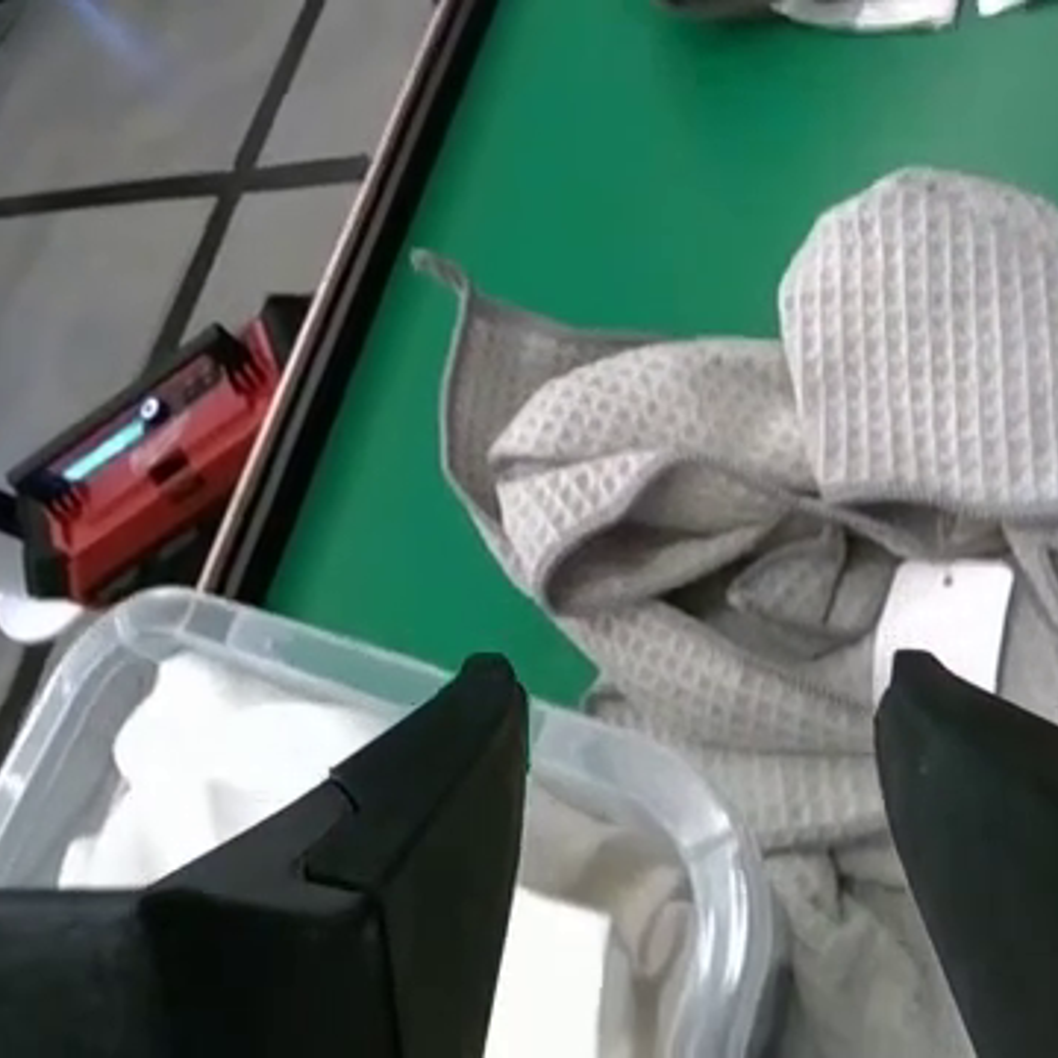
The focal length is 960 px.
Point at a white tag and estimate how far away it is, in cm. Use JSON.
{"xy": [944, 606], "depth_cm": 28.1}
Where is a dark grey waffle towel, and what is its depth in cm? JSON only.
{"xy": [1009, 392], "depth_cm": 28.0}
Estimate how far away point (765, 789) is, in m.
0.29
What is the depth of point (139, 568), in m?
1.28
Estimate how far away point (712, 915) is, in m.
0.16
